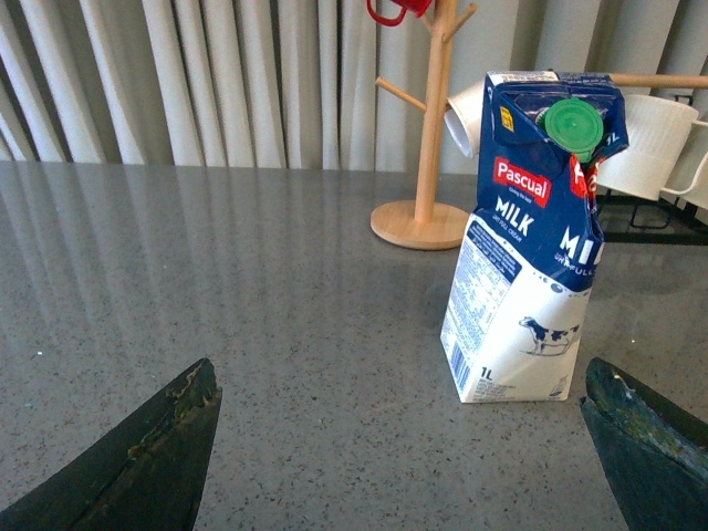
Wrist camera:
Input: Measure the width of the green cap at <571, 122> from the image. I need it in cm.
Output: 3.0
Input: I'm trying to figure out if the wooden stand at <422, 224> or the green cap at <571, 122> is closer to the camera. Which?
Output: green cap
